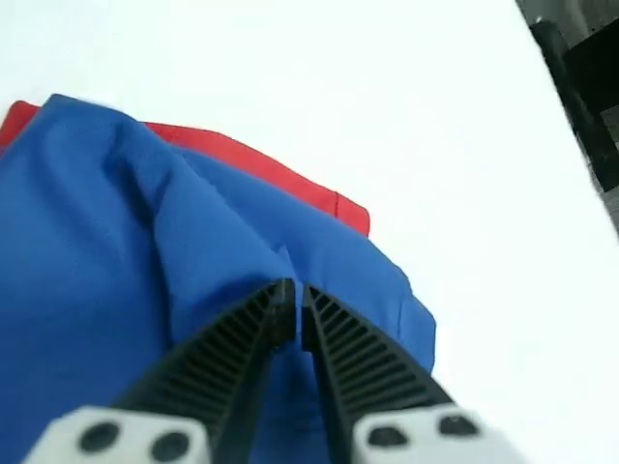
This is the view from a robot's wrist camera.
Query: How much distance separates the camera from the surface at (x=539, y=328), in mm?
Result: 234 mm
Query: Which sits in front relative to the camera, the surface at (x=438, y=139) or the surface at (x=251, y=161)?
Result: the surface at (x=251, y=161)
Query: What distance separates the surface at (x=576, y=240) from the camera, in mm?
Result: 250 mm
